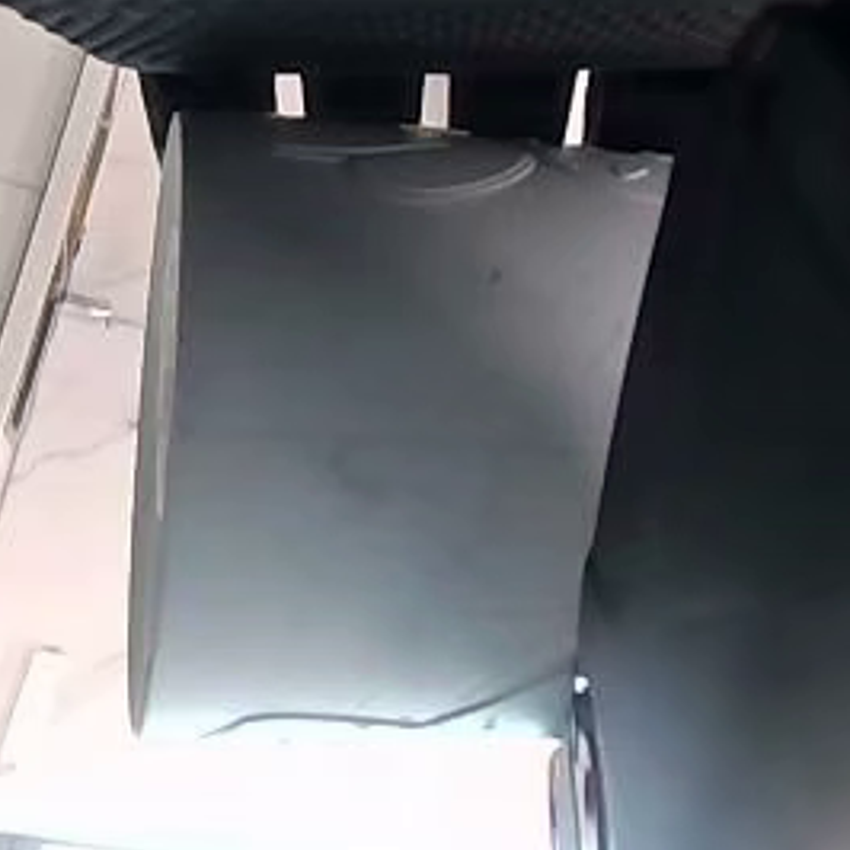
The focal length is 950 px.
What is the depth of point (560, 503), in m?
0.079
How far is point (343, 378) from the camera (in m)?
0.079
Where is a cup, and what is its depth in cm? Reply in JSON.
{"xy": [381, 413], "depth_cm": 7.9}
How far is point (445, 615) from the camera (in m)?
0.080
